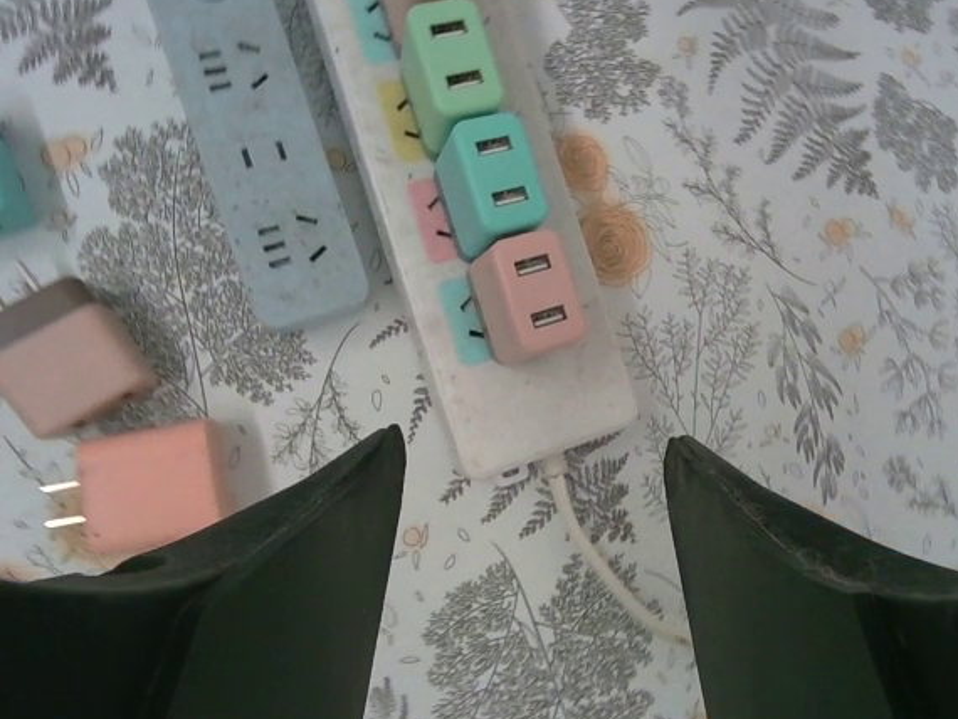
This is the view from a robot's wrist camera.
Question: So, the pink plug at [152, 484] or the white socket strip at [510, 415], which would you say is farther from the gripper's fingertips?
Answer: The pink plug

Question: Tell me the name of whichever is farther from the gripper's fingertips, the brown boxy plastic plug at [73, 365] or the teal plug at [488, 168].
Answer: The brown boxy plastic plug

